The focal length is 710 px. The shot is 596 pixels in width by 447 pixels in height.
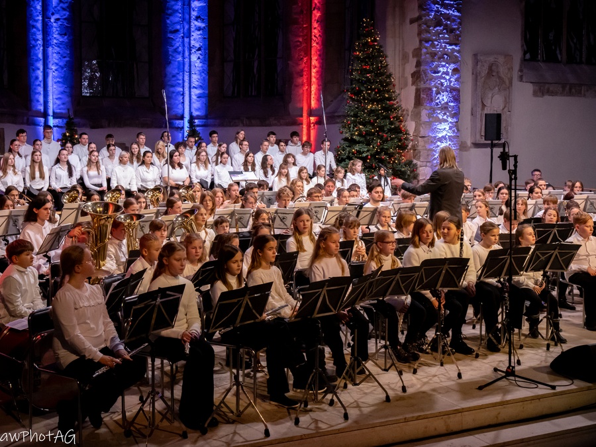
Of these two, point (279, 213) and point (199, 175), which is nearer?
point (279, 213)

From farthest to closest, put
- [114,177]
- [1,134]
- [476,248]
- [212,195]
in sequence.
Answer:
[1,134]
[114,177]
[212,195]
[476,248]

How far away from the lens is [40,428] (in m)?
5.09

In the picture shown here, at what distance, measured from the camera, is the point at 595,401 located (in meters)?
6.19

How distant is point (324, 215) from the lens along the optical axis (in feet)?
32.1

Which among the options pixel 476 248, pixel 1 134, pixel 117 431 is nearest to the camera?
pixel 117 431

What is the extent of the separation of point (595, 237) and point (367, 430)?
179 inches

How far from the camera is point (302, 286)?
6.51m

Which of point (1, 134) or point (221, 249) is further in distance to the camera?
point (1, 134)

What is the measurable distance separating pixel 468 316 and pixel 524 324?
0.67 m

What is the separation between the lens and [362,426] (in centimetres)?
525

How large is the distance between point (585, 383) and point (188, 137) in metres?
11.9

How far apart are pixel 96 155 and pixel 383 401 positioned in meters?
9.66

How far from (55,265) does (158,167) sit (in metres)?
7.56

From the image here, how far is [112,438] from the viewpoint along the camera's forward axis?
5.00 meters

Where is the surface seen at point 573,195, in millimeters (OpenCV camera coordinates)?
(4592, -464, 11812)

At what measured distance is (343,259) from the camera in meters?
6.89

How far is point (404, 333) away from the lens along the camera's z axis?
7824 mm

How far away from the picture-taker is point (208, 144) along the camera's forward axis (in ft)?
58.7

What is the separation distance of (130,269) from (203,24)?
44.8ft

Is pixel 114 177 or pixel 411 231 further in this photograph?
pixel 114 177

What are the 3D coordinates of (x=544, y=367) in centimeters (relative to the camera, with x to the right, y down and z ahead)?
(233, 136, 668)

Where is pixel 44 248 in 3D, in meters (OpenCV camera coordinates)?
(-2.60, 0.25, 7.26)
